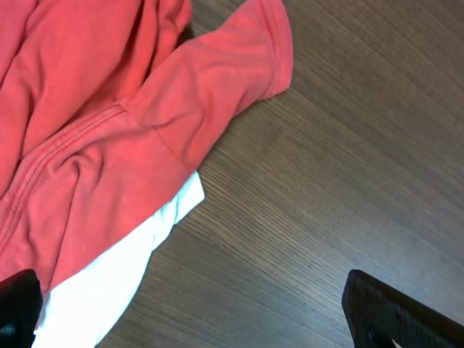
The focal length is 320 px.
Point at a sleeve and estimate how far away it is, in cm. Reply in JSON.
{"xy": [227, 71], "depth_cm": 20.6}
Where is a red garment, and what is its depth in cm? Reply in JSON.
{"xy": [8, 71], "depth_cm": 17.1}
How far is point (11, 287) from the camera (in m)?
0.081
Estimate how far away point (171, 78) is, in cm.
19.4
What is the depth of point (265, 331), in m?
0.250
